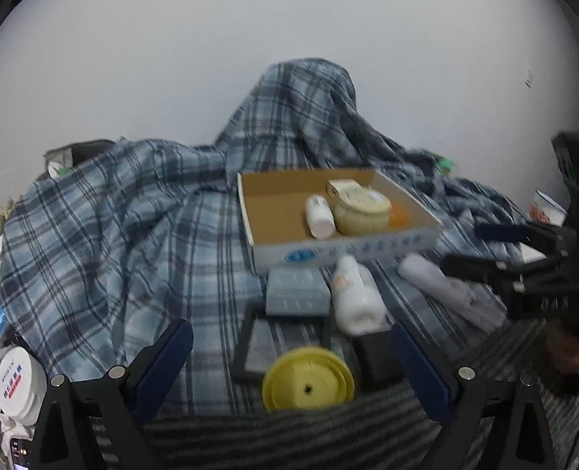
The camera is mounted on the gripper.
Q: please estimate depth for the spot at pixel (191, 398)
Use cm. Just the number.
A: 13.9
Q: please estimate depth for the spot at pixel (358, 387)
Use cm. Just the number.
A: 15.1
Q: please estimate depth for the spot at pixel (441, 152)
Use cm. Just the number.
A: 67.9
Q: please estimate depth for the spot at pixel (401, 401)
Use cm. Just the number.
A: 11.5
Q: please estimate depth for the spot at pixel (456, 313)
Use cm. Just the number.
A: 20.5
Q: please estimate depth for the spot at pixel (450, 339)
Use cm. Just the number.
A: 18.2
